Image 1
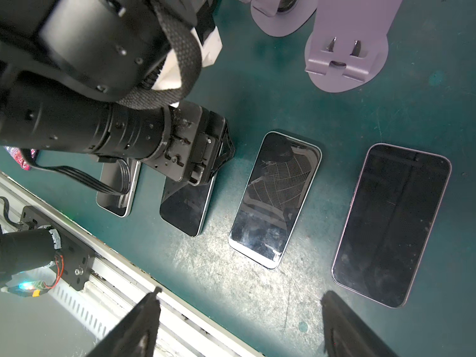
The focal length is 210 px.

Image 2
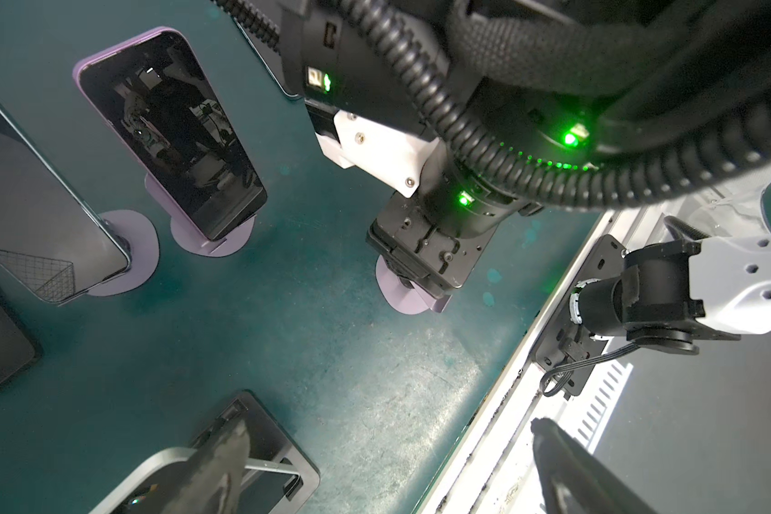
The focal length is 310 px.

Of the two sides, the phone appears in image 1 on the right.
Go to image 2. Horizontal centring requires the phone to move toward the right.
